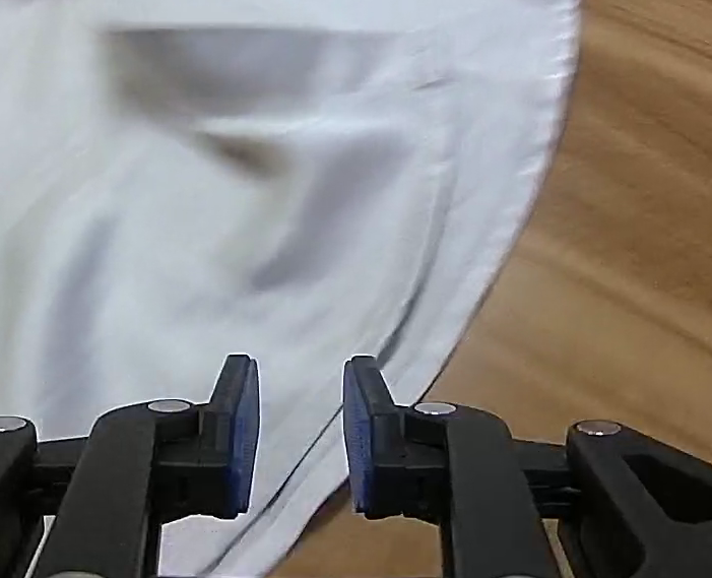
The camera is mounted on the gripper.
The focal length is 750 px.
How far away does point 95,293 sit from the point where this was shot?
~25.4 cm
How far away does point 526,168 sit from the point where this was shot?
~27.7 cm
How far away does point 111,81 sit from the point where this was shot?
~30.0 cm
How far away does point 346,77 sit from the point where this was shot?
~29.7 cm
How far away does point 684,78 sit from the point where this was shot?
~30.8 cm
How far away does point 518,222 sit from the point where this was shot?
~26.9 cm
